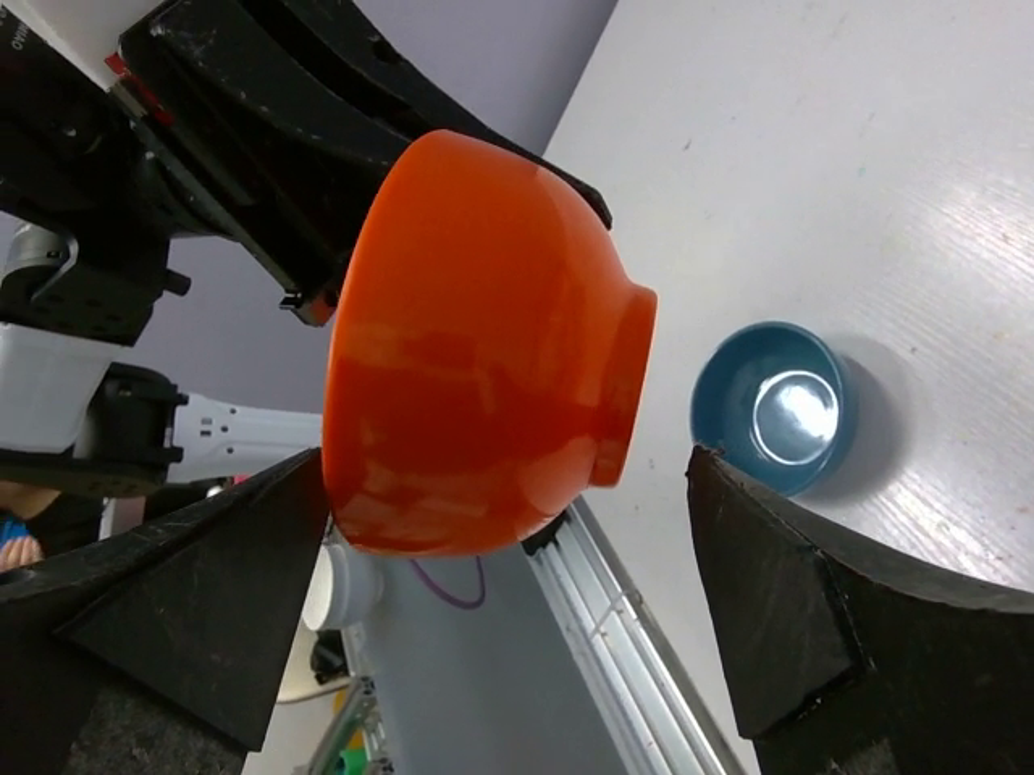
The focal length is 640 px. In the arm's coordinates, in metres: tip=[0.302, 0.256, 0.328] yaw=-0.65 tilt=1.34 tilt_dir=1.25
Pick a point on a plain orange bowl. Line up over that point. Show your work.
Plain orange bowl: at (493, 326)
Spot straight below the gripper: (1027, 524)
Gap right in the image ≈ 0.028 m (as if seen from straight overhead; perspective puts the point's pixel left of the landing spot)
Gap up in the image ≈ 0.020 m
Image right, in the arm's axes = (cos(yaw), sin(yaw)) = (cos(-0.65), sin(-0.65)) = (0.796, -0.605)
Image up, in the arm's axes = (-sin(yaw), cos(yaw)) = (0.605, 0.796)
Move = gap right · image right + gap up · image up = 0.028 · (0.796, -0.605) + 0.020 · (0.605, 0.796) = (0.034, -0.001) m
Target = tip + move = (0.302, 0.256) + (0.034, -0.001) = (0.336, 0.255) m
Length of the move = √(0.034² + (-0.001)²) = 0.034 m
Lined up to begin with (within 0.02 m)? 0.034 ≥ 0.02, so no
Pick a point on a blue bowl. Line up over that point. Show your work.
Blue bowl: at (773, 404)
Spot straight below the gripper: (1027, 524)
Gap right in the image ≈ -0.134 m
Gap up in the image ≈ 0.092 m
Image right, in the arm's axes = (cos(yaw), sin(yaw)) = (cos(-0.65), sin(-0.65)) = (0.796, -0.605)
Image up, in the arm's axes = (-sin(yaw), cos(yaw)) = (0.605, 0.796)
Move = gap right · image right + gap up · image up = -0.134 · (0.796, -0.605) + 0.092 · (0.605, 0.796) = (-0.051, 0.154) m
Target = tip + move = (0.302, 0.256) + (-0.051, 0.154) = (0.251, 0.410) m
Length of the move = √((-0.051)² + 0.154²) = 0.162 m
Lined up to begin with (within 0.02 m)? 0.162 ≥ 0.02, so no
